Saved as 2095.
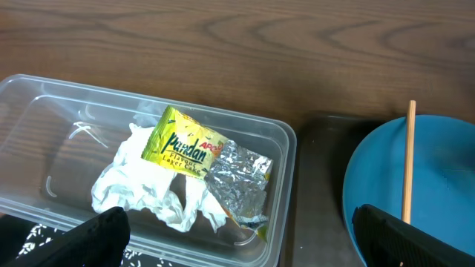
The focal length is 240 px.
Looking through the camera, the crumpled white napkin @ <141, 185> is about 255mm away.
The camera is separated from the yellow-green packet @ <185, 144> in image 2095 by 241mm.
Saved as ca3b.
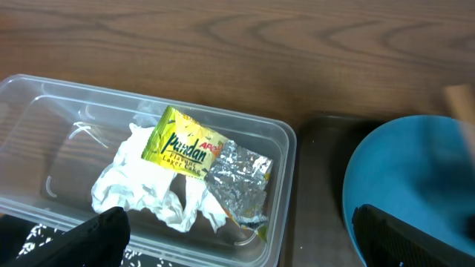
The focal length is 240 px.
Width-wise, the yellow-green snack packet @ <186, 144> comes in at 65mm.
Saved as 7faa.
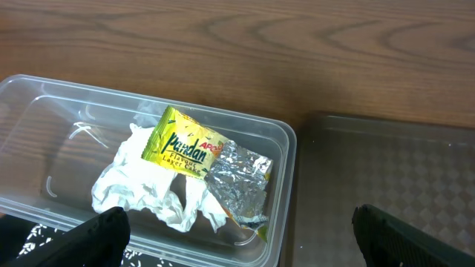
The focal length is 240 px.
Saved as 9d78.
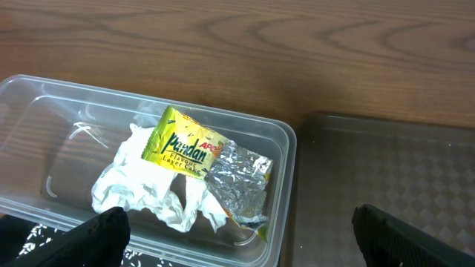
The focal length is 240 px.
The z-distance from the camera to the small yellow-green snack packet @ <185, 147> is 242mm.
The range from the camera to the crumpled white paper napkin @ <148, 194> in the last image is 252mm.
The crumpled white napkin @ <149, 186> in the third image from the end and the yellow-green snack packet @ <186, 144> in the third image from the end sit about 62mm from each other.
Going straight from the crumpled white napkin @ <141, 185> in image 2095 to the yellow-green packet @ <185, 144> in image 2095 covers 68mm.
